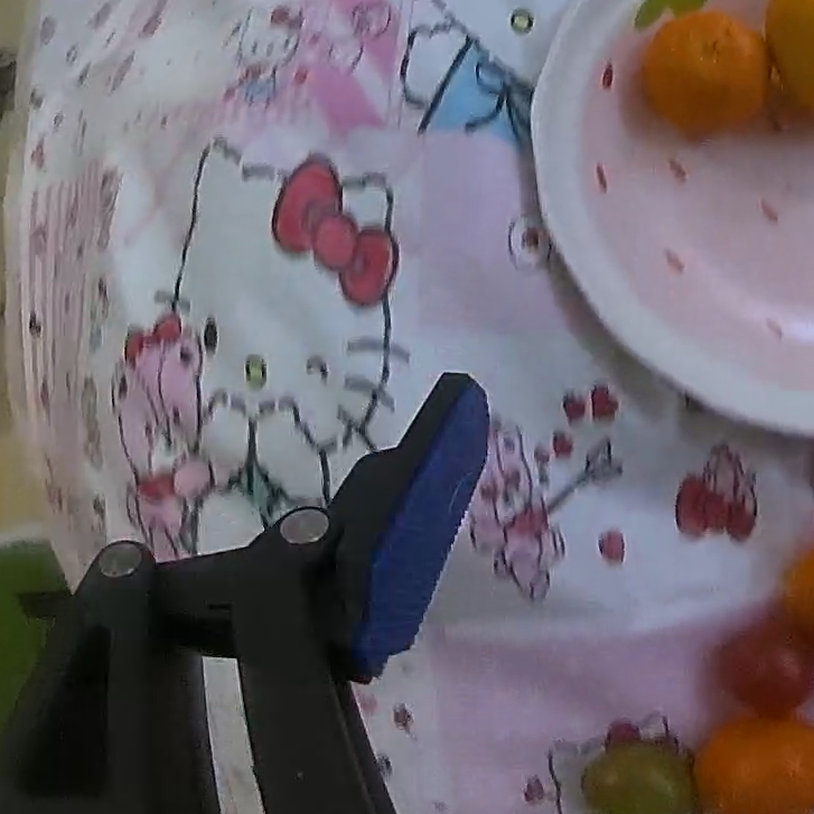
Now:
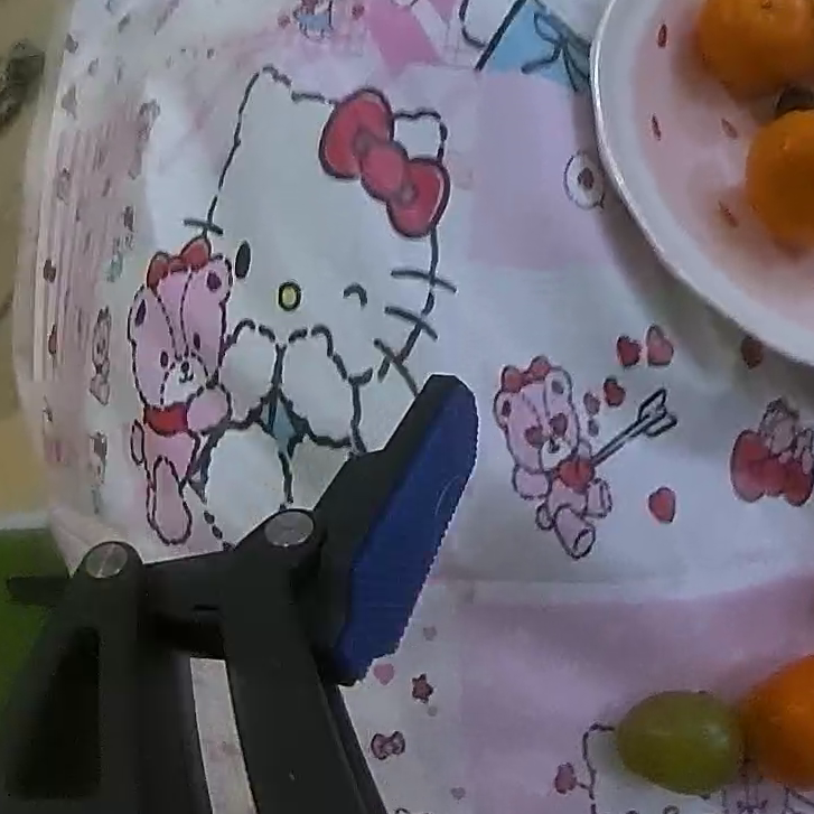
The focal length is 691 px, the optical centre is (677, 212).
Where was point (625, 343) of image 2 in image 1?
[571, 398]
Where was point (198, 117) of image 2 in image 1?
[158, 188]
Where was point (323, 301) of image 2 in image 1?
[287, 375]
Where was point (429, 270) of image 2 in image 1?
[383, 339]
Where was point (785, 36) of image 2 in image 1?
[730, 78]
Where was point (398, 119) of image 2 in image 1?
[345, 188]
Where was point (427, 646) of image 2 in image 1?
[404, 679]
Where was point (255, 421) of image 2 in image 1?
[236, 487]
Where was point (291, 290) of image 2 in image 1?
[257, 365]
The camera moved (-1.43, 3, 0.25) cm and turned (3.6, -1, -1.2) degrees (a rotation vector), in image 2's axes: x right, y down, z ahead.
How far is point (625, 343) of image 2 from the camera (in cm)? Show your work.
Match in image 1: (571, 398)
Lens distortion: small
Without the rotation = (571, 398) rotated by (-3.6, 1, 1.2) degrees = (577, 443)
Disparity in y = 443 - 343 = 100 px
Pixels from centre = 443 - 212 = 231 px
Depth = (focal length · move down - pixels from centre · move ahead) / disparity = (691 · 3 - 231 · 0.25) / 100 = (2073 - 57.75) / 100 = 2015.25 / 100 = 20.2 cm
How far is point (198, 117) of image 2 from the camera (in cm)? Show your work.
Match in image 1: (158, 188)
Lens distortion: too large to triangulate
Estimated depth ≈ 17.7 cm
